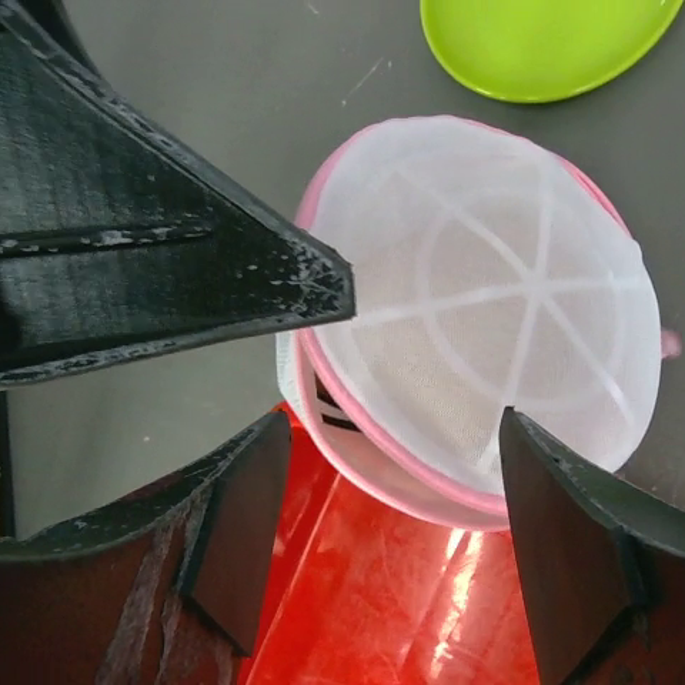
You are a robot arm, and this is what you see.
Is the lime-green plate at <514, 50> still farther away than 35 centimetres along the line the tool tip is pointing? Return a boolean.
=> False
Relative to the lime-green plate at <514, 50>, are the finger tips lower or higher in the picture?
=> Lower
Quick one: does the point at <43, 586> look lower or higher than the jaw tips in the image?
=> Lower
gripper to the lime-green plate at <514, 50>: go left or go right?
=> Right
